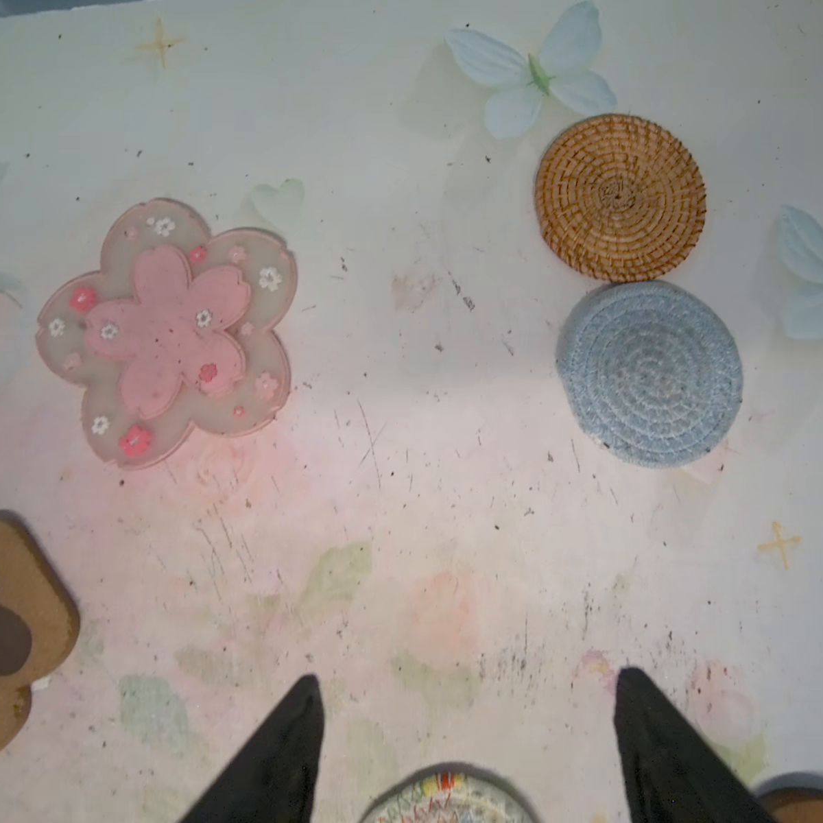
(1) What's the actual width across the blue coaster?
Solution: ~0.111 m
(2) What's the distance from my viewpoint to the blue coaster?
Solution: ~0.281 m
